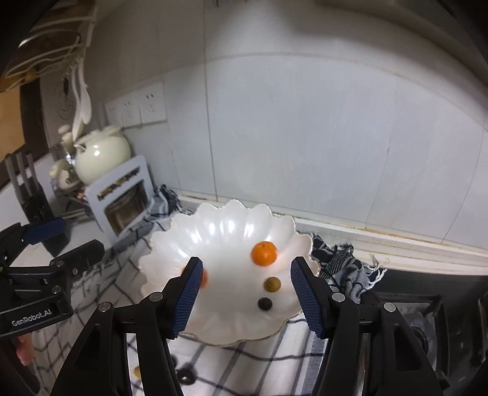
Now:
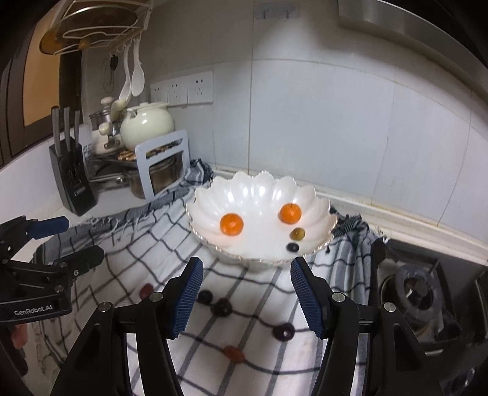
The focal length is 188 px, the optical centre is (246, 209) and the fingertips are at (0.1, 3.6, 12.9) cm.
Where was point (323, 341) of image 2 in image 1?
out of view
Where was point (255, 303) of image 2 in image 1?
[220, 372]
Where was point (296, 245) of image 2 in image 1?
[269, 301]
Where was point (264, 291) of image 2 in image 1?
[230, 359]
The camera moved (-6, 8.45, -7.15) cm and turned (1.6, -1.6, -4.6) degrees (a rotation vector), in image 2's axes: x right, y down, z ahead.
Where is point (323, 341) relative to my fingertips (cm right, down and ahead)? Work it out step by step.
Match in image 1: out of view, so can't triangulate
Estimated depth ≈ 18.2 cm
Right of the camera ≈ 9.7 cm
Down from the camera ≈ 16.9 cm
Offset = (right, down, depth) − fingertips = (9.7, 16.9, 18.2) − (0.1, 3.6, 12.9) = (9.6, 13.3, 5.3) cm
If I closed now, would that point be between the fingertips? no
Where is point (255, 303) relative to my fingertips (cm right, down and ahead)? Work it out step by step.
Match in image 1: (220, 372)
Lens distortion: too large to triangulate
Estimated depth ≈ 24.9 cm
Right of the camera ≈ 1.3 cm
Down from the camera ≈ 13.7 cm
Offset = (right, down, depth) − fingertips = (1.3, 13.7, 24.9) − (0.1, 3.6, 12.9) = (1.2, 10.1, 12.0) cm
If I closed now, would that point be between the fingertips? no
